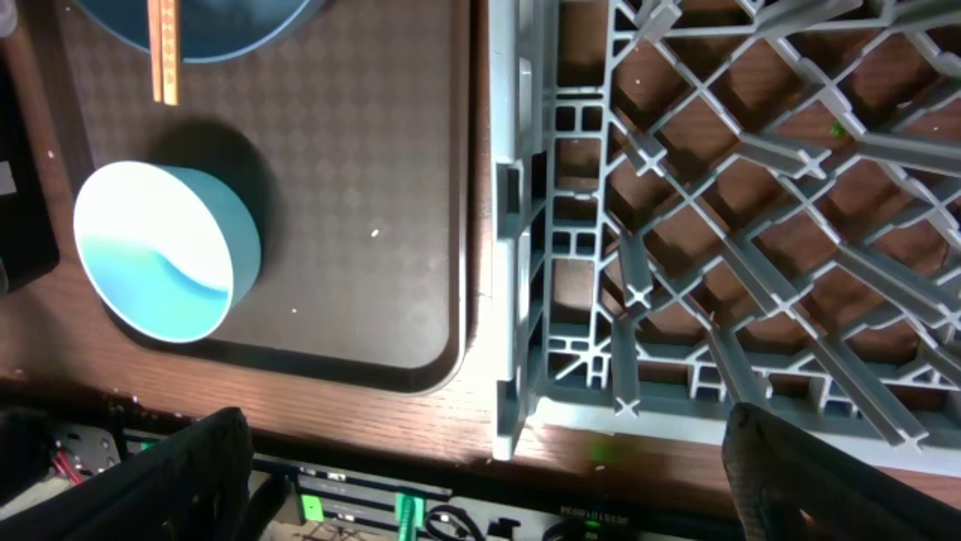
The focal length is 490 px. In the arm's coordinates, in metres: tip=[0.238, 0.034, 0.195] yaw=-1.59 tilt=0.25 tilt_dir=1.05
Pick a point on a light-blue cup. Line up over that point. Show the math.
Light-blue cup: pixel (165, 230)
Spot straight below the gripper: (553, 229)
Offset right in the image ≈ -0.277 m
Offset up in the image ≈ -0.018 m
Image right, in the arm's axes = (cos(yaw), sin(yaw)) = (cos(-1.59), sin(-1.59)) = (-0.019, -1.000)
Image up, in the arm's axes = (-sin(yaw), cos(yaw)) = (1.000, -0.019)
Move = offset right × image right + offset up × image up = -0.277 × (-0.019, -1.000) + (-0.018) × (1.000, -0.019) = (-0.013, 0.277) m
New position = tip + move = (0.238, 0.034) + (-0.013, 0.277) = (0.225, 0.311) m
Length of the move = √((-0.013)² + 0.277²) = 0.277 m
Lined up already (within 0.02 m)? 0.277 ≥ 0.02, so no
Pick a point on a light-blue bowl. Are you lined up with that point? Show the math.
Light-blue bowl: pixel (228, 27)
Spot straight below the gripper: (553, 229)
Offset right in the image ≈ -0.194 m
Offset up in the image ≈ 0.110 m
Image right, in the arm's axes = (cos(yaw), sin(yaw)) = (cos(-1.59), sin(-1.59)) = (-0.019, -1.000)
Image up, in the arm's axes = (-sin(yaw), cos(yaw)) = (1.000, -0.019)
Move = offset right × image right + offset up × image up = -0.194 × (-0.019, -1.000) + 0.110 × (1.000, -0.019) = (0.114, 0.192) m
New position = tip + move = (0.238, 0.034) + (0.114, 0.192) = (0.352, 0.226) m
Length of the move = √(0.114² + 0.192²) = 0.223 m
Lined up (within 0.02 m)? 0.223 ≥ 0.02, so no
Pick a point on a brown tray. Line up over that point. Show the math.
Brown tray: pixel (322, 120)
Spot straight below the gripper: (553, 229)
Offset right in the image ≈ -0.145 m
Offset up in the image ≈ 0.057 m
Image right, in the arm's axes = (cos(yaw), sin(yaw)) = (cos(-1.59), sin(-1.59)) = (-0.019, -1.000)
Image up, in the arm's axes = (-sin(yaw), cos(yaw)) = (1.000, -0.019)
Move = offset right × image right + offset up × image up = -0.145 × (-0.019, -1.000) + 0.057 × (1.000, -0.019) = (0.060, 0.144) m
New position = tip + move = (0.238, 0.034) + (0.060, 0.144) = (0.298, 0.178) m
Length of the move = √(0.060² + 0.144²) = 0.156 m
Lined up already (within 0.02 m)? 0.156 ≥ 0.02, so no
